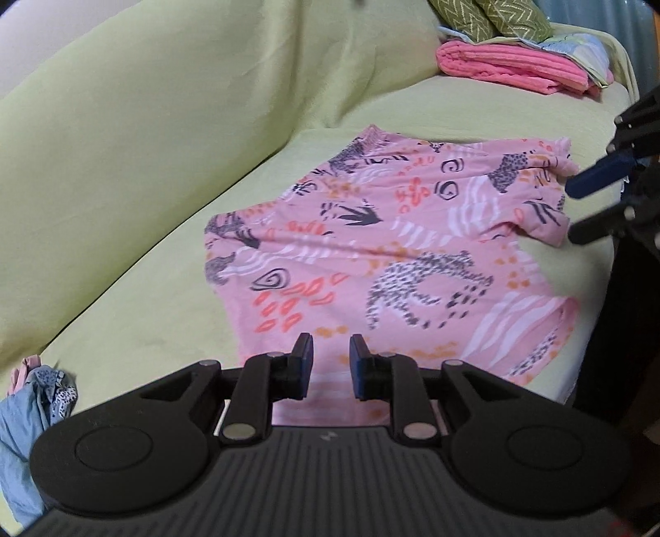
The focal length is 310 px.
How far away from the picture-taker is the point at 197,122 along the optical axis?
1.600 feet

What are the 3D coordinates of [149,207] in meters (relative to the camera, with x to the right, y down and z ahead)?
(-0.342, -0.130, 0.502)

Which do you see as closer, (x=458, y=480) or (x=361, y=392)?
(x=458, y=480)

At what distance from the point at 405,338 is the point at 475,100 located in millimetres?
549

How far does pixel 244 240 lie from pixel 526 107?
562 mm

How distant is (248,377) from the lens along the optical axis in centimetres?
8.7

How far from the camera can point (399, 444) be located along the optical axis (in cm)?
5.7

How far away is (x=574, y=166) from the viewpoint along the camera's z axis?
27.7cm

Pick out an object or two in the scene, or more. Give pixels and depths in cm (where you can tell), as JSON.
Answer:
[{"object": "folded pink towel", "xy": [512, 68], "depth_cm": 50.7}, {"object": "crumpled blue garment", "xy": [29, 413]}, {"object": "pink patterned garment", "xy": [392, 256], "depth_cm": 26.7}, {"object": "yellow-green sofa seat", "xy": [156, 322], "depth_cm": 31.8}]

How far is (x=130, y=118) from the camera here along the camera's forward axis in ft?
1.334

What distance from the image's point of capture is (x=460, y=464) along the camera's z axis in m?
0.048

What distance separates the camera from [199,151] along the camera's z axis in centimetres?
51.6

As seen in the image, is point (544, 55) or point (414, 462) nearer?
point (414, 462)

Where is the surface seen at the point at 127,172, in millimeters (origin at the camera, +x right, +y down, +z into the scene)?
(-367, -189, 447)

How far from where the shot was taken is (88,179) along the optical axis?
405 mm

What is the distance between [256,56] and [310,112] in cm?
18.4

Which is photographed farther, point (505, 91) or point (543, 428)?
point (505, 91)

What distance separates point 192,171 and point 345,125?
1.037ft
